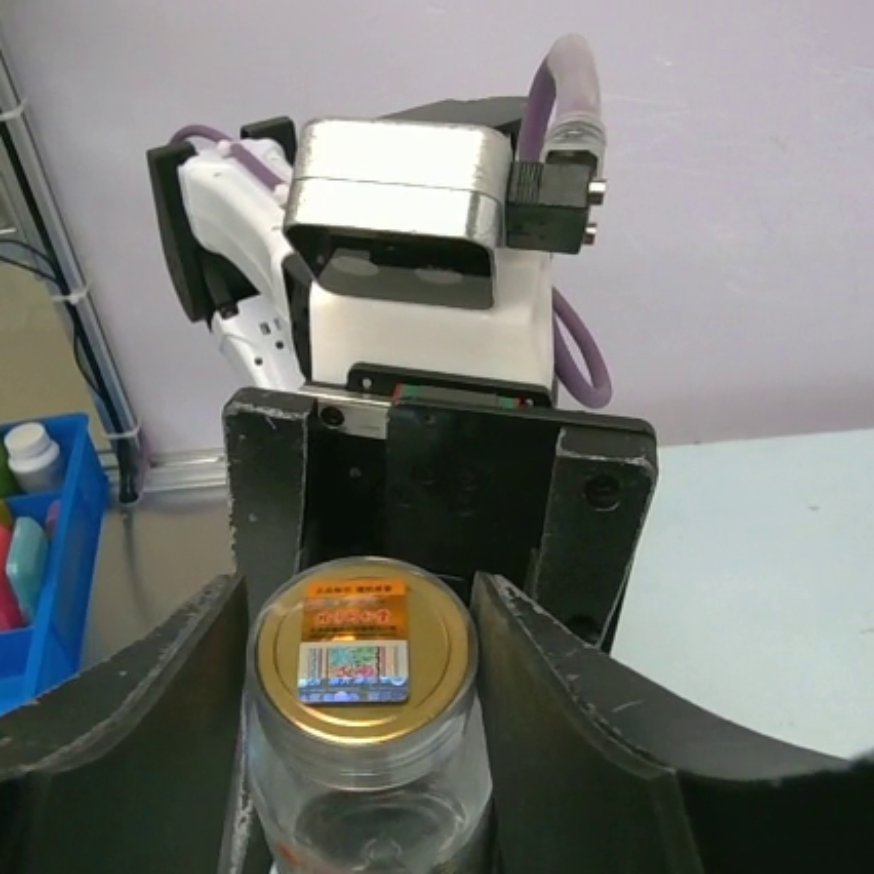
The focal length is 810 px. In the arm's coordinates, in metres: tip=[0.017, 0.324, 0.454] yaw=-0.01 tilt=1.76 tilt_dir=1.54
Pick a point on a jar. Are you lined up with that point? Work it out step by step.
Jar: at (366, 753)
Spot straight below the gripper: (357, 588)
Gap right in the picture ≈ 0.000 m
Gap up in the picture ≈ -0.030 m
Picture right, in the arm's axes = (cos(yaw), sin(yaw)) = (cos(-0.01), sin(-0.01)) = (1.000, -0.010)
Picture up, in the arm's axes = (-sin(yaw), cos(yaw)) = (0.010, 1.000)
Move = gap right × picture right + gap up × picture up = 0.000 × (1.000, -0.010) + (-0.030) × (0.010, 1.000) = (0.000, -0.030) m
Target = tip + move = (0.017, 0.324) + (0.000, -0.030) = (0.017, 0.294) m
Distance to move = √(0.000² + (-0.030)²) = 0.030 m
Lined up (within 0.02 m)? 0.030 ≥ 0.02, so no
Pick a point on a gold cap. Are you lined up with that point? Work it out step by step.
Gold cap: at (440, 620)
Spot straight below the gripper: (357, 588)
Gap right in the picture ≈ 0.015 m
Gap up in the picture ≈ -0.008 m
Picture right, in the arm's axes = (cos(yaw), sin(yaw)) = (cos(-0.01), sin(-0.01)) = (1.000, -0.010)
Picture up, in the arm's axes = (-sin(yaw), cos(yaw)) = (0.010, 1.000)
Move = gap right × picture right + gap up × picture up = 0.015 × (1.000, -0.010) + (-0.008) × (0.010, 1.000) = (0.015, -0.008) m
Target = tip + move = (0.017, 0.324) + (0.015, -0.008) = (0.032, 0.316) m
Distance to move = √(0.015² + (-0.008)²) = 0.017 m
Lined up (within 0.02 m)? 0.017 < 0.02, so yes
